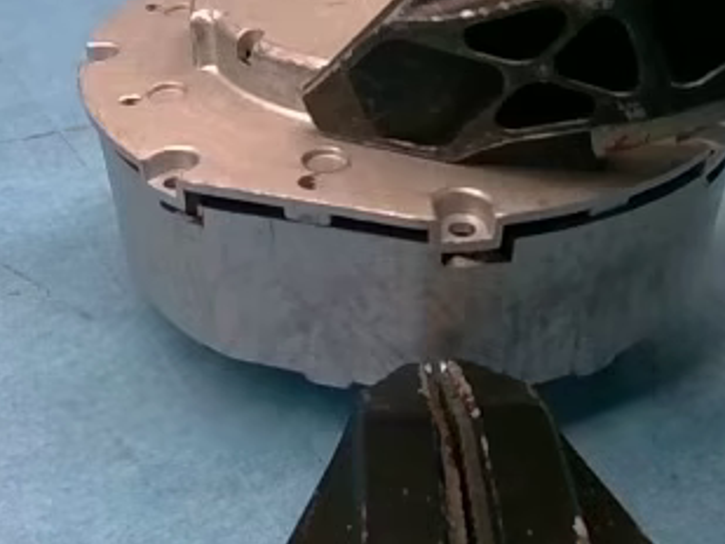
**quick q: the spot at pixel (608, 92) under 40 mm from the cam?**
No.

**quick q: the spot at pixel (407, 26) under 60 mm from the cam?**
No.

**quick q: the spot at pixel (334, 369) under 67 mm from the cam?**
No.

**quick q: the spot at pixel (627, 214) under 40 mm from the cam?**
No.

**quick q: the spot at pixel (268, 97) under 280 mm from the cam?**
Yes.

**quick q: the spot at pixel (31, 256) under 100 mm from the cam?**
No.

